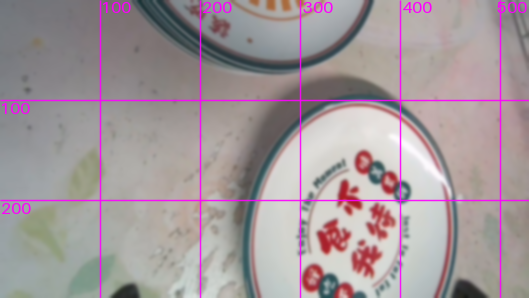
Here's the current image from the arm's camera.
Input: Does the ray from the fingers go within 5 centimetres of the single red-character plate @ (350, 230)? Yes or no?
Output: No.
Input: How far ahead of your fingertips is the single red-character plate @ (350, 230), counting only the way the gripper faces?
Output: 13.3 centimetres.
